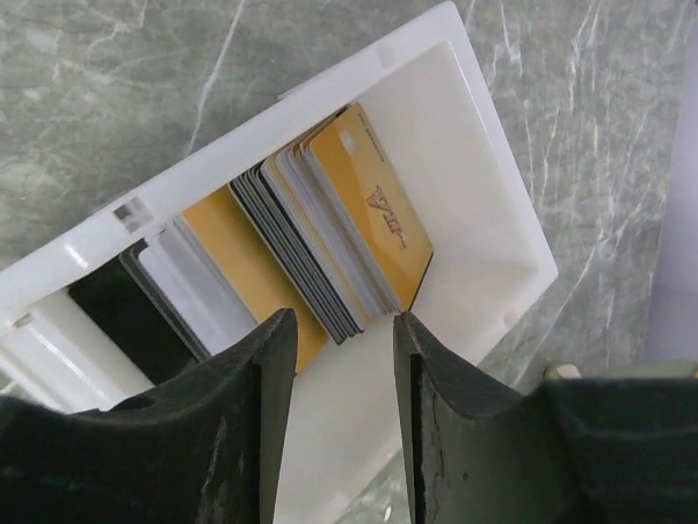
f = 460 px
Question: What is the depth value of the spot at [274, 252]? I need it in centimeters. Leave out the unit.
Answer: 18.4

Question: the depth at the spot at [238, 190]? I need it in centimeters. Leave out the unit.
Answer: 17.5

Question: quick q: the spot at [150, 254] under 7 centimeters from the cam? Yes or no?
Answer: no

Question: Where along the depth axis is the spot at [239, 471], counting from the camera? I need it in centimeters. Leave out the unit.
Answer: 8.2

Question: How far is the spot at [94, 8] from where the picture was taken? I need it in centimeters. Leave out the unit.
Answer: 16.9

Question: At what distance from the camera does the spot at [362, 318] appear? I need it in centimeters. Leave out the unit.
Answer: 20.5

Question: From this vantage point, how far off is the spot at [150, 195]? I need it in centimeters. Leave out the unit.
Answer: 11.4

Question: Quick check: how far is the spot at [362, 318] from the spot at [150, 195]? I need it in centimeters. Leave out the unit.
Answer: 11.4

